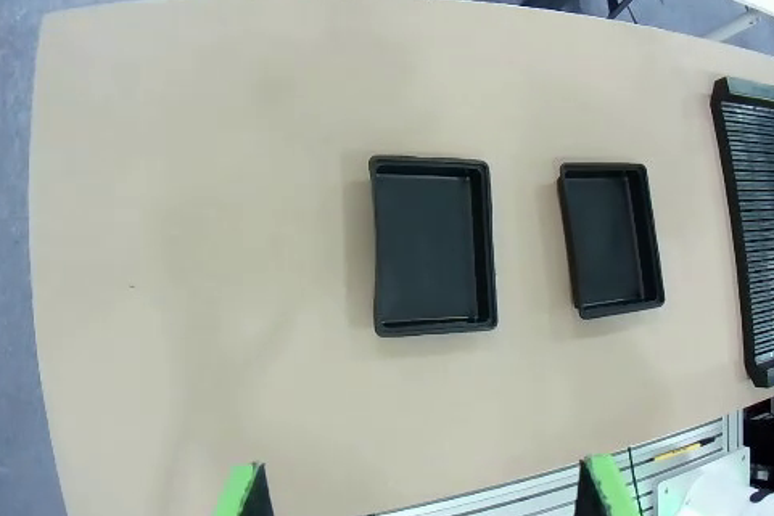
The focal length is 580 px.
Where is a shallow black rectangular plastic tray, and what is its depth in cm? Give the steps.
Location: (432, 204)
Edges: (430, 159), (435, 331)
Apparent span = sqrt((435 - 430)**2 + (331 - 159)**2) = 172 px
Real span ~ 18.8 cm
Depth = focal length * real span / apparent span = 580 * 18.8 / 172 = 63.4 cm
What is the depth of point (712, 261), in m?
0.785
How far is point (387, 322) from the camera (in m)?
0.623
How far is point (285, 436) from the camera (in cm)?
58.4
